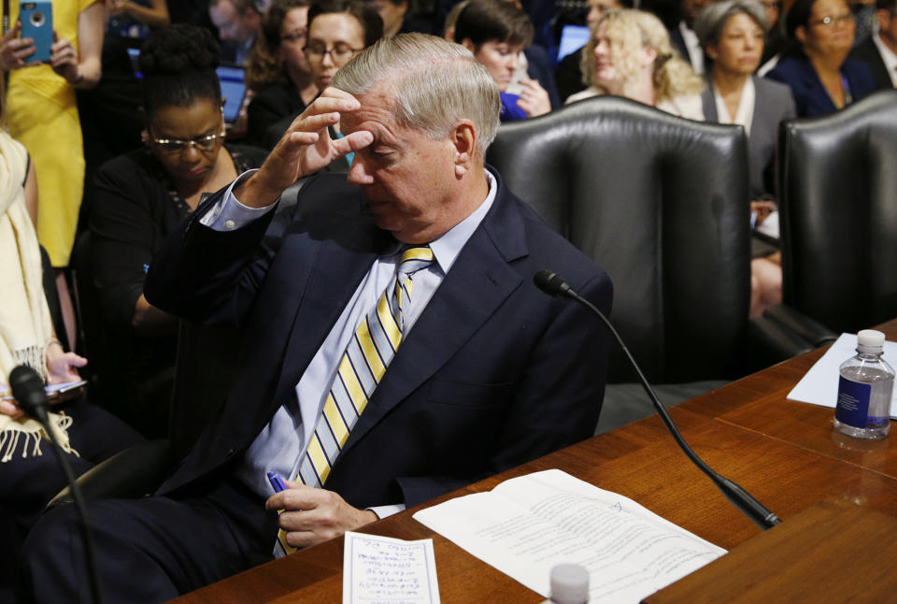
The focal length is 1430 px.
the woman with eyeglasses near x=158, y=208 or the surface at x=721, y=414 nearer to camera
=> The surface at x=721, y=414.
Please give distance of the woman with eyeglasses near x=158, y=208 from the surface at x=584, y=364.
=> Approx. 1.10 meters.
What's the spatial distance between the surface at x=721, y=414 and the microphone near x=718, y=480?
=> Approx. 0.31 meters.
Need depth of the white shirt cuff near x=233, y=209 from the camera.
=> Approx. 2.13 meters.
